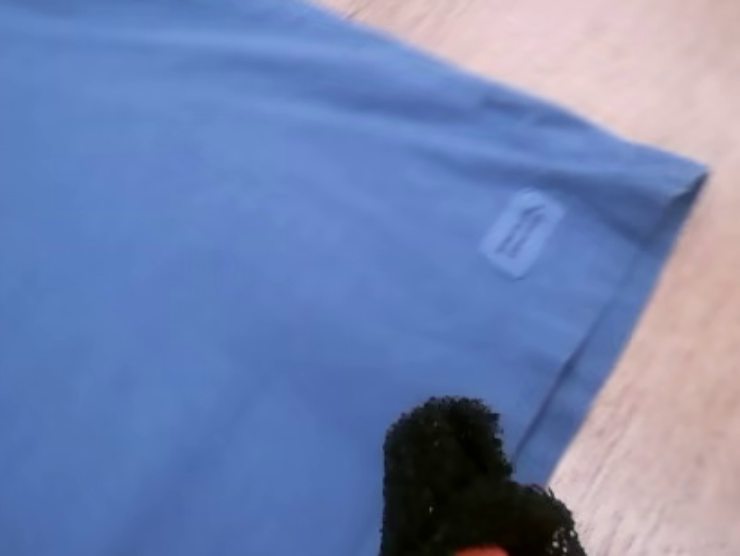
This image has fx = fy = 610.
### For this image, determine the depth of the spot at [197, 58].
Looks like 26.5 centimeters.

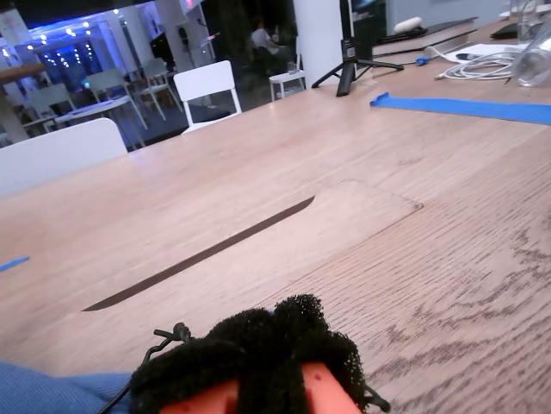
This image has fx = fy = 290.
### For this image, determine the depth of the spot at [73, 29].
Looks like 247.9 centimeters.

